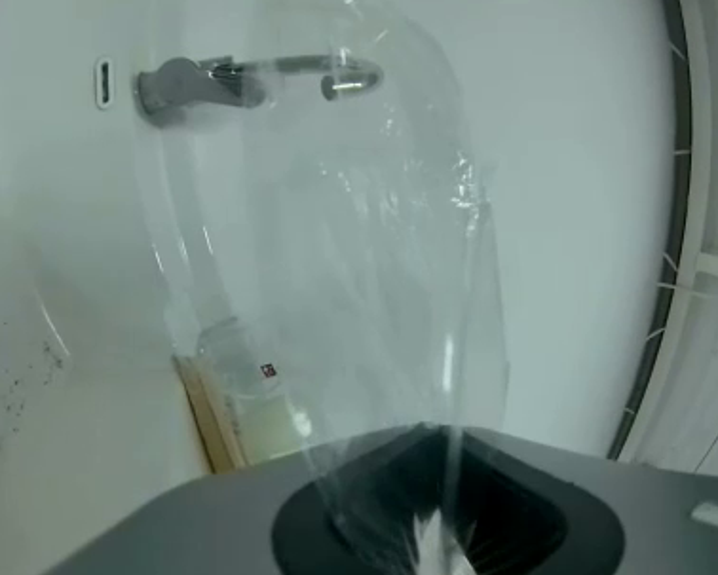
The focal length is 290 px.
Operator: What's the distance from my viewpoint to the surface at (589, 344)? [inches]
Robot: Approx. 31.6 in.
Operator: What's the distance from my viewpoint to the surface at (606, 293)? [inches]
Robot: Approx. 29.9 in.
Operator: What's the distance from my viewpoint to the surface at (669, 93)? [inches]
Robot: Approx. 25.7 in.
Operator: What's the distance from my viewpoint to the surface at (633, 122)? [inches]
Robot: Approx. 23.7 in.
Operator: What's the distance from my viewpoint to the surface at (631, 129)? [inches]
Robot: Approx. 23.8 in.
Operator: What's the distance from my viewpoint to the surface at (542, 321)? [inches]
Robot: Approx. 25.9 in.
